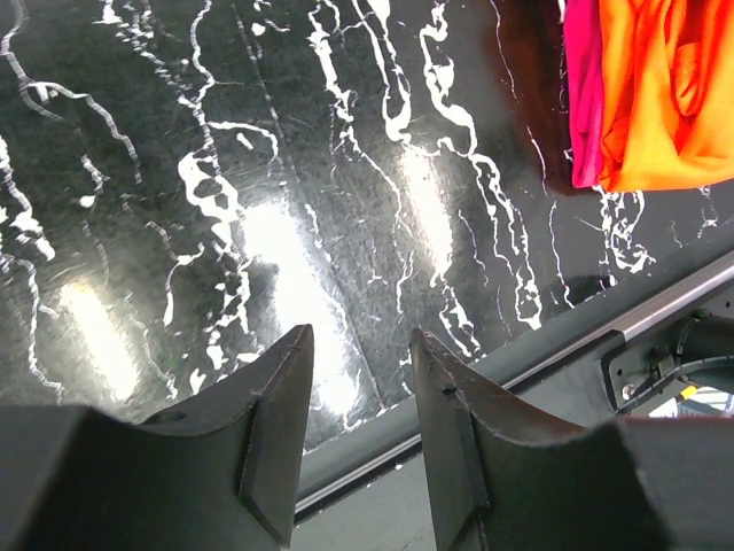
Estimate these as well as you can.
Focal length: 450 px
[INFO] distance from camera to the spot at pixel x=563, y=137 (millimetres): 341
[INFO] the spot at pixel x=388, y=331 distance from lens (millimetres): 309
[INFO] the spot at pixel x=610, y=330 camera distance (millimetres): 384
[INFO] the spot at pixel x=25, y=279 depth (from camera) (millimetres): 233
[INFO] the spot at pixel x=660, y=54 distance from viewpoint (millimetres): 278
